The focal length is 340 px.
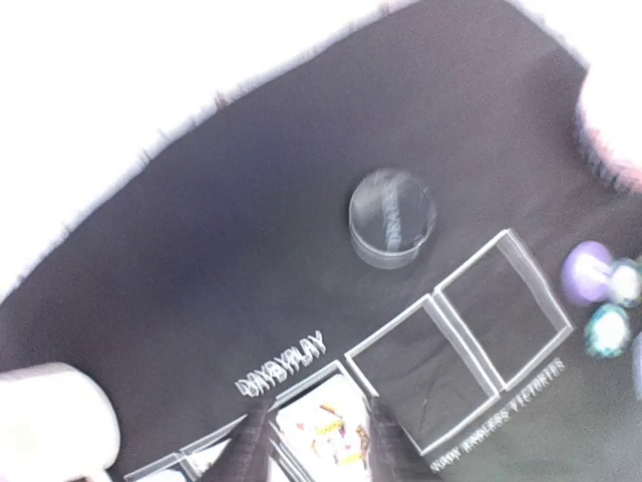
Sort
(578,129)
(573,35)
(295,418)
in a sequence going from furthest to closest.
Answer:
1. (573,35)
2. (578,129)
3. (295,418)

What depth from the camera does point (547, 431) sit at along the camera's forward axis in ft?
0.644

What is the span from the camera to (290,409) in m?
0.226

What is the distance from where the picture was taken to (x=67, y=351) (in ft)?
0.843

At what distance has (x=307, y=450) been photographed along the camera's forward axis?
21.7 cm

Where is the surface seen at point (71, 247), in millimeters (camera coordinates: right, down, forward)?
(-245, 10, 280)

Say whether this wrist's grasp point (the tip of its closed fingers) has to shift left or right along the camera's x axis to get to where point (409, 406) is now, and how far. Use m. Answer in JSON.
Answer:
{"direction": "right", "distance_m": 0.064}

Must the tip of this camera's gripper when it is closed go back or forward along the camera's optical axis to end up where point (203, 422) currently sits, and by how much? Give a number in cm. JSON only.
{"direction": "back", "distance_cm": 2.1}

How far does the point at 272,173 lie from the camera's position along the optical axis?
0.268 m

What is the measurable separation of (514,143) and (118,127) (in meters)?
0.381

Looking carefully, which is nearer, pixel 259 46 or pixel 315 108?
pixel 315 108

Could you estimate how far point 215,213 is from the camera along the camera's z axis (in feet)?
0.873

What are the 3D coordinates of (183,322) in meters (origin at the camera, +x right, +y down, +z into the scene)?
(-0.106, 0.067, 0.250)

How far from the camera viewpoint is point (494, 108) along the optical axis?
258mm

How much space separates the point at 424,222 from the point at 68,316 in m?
0.332

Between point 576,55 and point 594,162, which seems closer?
point 594,162

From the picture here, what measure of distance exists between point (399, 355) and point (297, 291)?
87mm

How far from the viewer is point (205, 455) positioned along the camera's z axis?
0.070 meters

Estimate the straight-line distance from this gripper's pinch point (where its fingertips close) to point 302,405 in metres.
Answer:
0.149

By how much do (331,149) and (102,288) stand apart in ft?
0.774

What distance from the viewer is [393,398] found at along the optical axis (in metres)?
0.220

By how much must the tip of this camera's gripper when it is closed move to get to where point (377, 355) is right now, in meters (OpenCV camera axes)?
(0.041, 0.031, 0.134)

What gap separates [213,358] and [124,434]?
121 mm

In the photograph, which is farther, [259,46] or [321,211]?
[259,46]

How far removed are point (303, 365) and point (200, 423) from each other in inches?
6.60

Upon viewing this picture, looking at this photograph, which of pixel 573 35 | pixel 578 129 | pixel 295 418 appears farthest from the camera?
pixel 573 35

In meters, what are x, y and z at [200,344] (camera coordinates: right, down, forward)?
(-0.091, 0.083, 0.245)
